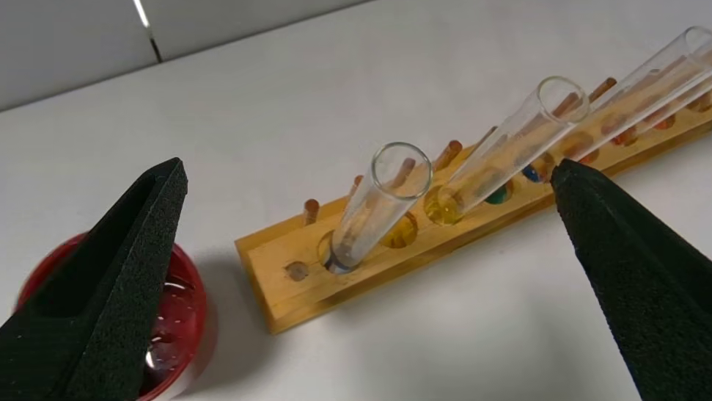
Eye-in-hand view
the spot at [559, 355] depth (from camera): 30.9 centimeters
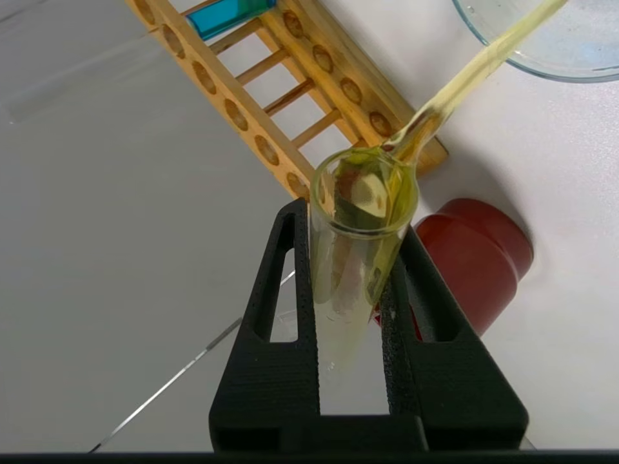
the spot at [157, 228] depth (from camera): 42.0 centimeters
